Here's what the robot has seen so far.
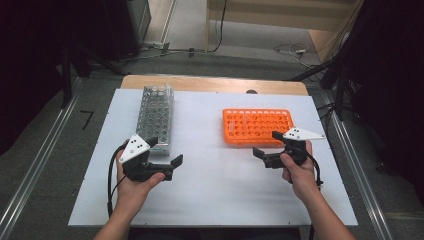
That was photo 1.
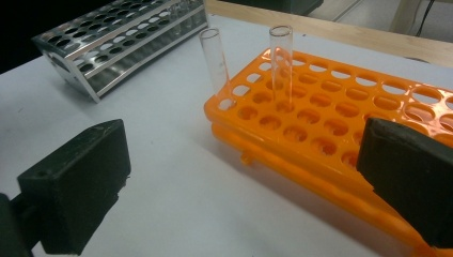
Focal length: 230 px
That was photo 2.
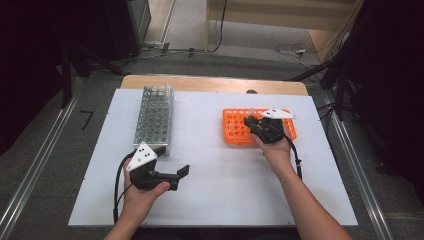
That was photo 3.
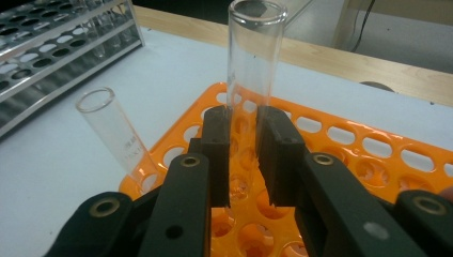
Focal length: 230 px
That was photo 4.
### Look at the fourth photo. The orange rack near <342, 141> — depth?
165 mm.

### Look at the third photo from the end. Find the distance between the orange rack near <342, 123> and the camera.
178 mm.

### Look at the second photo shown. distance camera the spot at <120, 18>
325 mm.

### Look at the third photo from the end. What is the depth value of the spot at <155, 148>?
252 mm.

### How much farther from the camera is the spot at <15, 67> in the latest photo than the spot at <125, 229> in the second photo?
46 mm.

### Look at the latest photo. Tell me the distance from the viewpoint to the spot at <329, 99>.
253 mm.

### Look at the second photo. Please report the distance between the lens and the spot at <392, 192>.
74 mm.

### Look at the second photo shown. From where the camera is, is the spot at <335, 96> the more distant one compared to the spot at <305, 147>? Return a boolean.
True

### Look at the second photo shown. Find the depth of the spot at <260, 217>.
188 mm.

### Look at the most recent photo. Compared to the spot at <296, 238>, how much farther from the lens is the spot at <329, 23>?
1751 mm.

